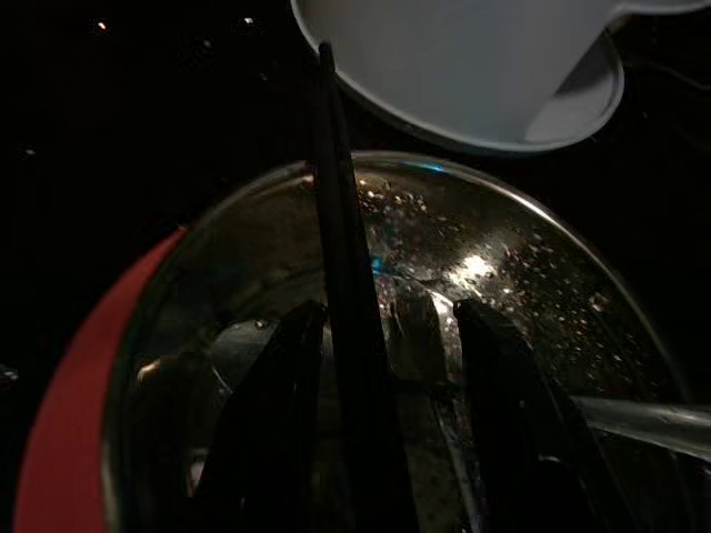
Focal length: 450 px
Taking 30 cm as the threshold, is point x=474, y=262 beyond it from the camera? Answer in JSON. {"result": false}
Taking 18 cm as the threshold, is the thin black stick at x=339, y=267 beyond it from the camera? Answer in JSON. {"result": false}
Taking 6 cm as the threshold, is point x=171, y=260 beyond it from the camera? Answer in JSON. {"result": true}
